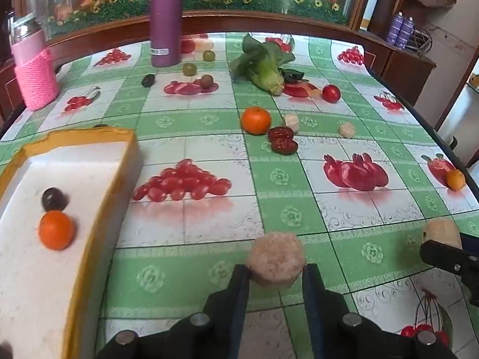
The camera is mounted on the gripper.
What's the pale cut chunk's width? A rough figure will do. 3 cm
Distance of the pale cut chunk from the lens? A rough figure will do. 12 cm
